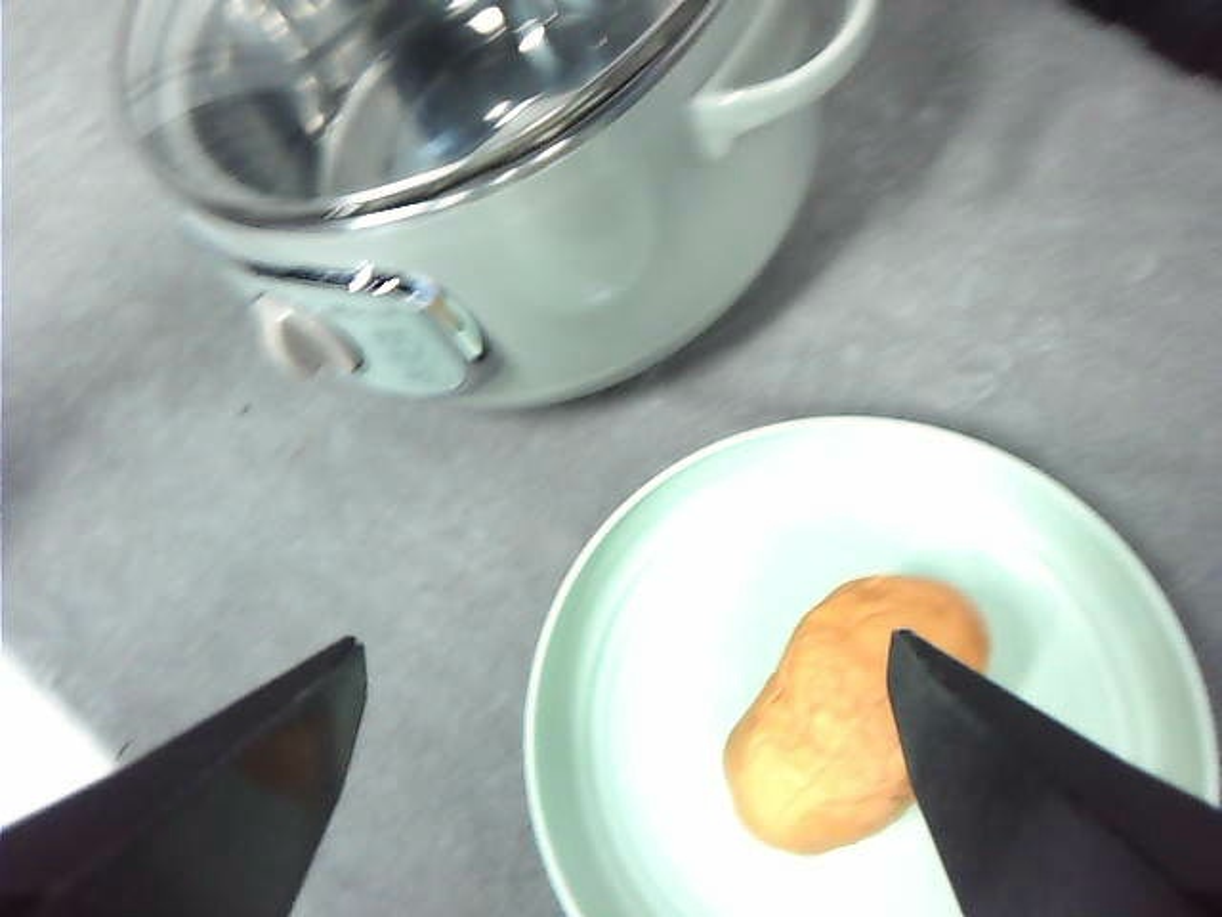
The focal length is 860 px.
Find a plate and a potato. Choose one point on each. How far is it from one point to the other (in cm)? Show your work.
Plate: at (680, 602), depth ≈ 31.1 cm
Potato: at (816, 774), depth ≈ 23.1 cm
Difference across the image ≈ 4.4 cm
Depth difference = 31.1 − 23.1 = 8.0 cm
Distance = √(difference across the image² + depth difference²) = √(4.4² + 8.0²) = 9.1 cm
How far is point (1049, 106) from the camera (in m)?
0.358
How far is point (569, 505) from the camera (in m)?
0.346
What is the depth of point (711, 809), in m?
0.284
